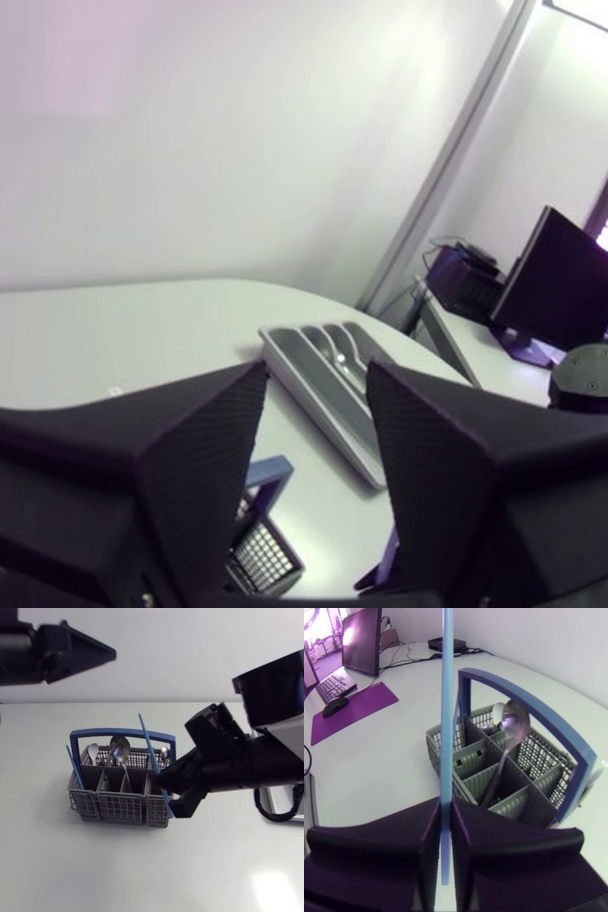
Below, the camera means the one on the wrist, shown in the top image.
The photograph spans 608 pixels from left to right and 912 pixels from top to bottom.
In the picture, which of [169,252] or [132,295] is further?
[169,252]

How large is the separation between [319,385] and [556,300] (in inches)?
41.22

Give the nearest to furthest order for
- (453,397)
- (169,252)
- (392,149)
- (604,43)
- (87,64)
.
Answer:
(453,397)
(87,64)
(169,252)
(392,149)
(604,43)

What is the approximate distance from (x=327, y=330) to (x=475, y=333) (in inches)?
31.49

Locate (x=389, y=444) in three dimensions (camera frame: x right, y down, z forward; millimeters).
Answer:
(20, 35, 87)

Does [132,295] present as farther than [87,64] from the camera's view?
Yes

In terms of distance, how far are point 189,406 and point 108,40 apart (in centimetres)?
61.0

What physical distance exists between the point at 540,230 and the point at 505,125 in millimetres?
1037

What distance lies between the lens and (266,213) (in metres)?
0.915

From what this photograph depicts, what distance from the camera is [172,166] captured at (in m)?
0.658

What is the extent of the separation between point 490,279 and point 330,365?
966mm

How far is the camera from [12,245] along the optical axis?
508 millimetres

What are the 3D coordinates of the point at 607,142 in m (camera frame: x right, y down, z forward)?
(1.718, -0.880, 1.519)

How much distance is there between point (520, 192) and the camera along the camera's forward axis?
1.893 meters

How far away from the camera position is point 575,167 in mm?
1674

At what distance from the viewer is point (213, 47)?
1.803 ft

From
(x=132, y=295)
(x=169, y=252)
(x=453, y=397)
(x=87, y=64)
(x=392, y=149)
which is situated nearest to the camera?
(x=453, y=397)

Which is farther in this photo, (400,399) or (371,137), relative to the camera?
(371,137)

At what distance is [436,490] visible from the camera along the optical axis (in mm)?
61

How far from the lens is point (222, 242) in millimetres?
871

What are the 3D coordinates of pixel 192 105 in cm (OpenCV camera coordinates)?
(-20.6, -35.3, 60.2)

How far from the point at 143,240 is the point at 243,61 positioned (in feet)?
1.314

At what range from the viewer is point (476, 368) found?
1.076 m
